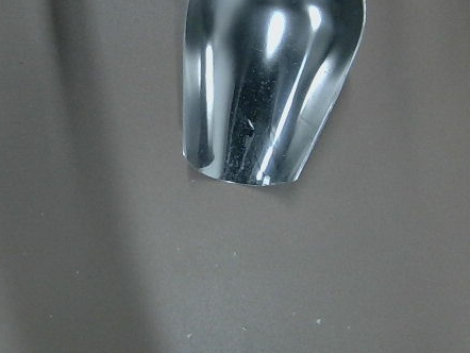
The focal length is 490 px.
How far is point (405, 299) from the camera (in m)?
0.31
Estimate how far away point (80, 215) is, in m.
0.31
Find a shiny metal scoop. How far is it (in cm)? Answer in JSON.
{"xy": [277, 13], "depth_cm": 27.6}
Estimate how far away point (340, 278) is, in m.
0.31
